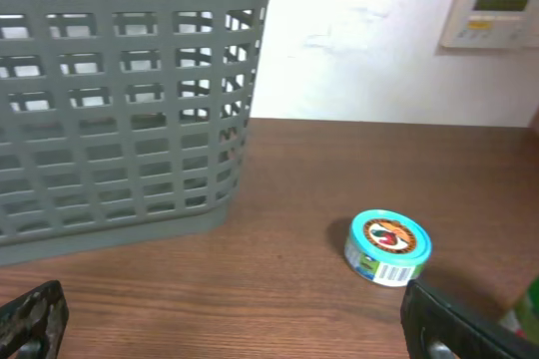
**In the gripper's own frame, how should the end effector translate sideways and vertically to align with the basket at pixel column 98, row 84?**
9.3 centimetres left and 3.9 centimetres up

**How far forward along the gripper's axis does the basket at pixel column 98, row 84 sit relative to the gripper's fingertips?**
14.9 centimetres

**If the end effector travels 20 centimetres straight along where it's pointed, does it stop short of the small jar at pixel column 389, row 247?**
No

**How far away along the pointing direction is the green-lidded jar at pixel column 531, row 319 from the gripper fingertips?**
8.6 centimetres

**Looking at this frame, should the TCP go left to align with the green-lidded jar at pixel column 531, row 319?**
No

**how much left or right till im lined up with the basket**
9.3 centimetres left

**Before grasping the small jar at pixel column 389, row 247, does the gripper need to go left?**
No

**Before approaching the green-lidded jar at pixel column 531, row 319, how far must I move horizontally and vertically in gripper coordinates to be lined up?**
19.7 centimetres right and 10.4 centimetres down

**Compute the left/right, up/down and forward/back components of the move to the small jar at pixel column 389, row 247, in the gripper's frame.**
14.0 centimetres right, 11.0 centimetres down and 17.3 centimetres forward

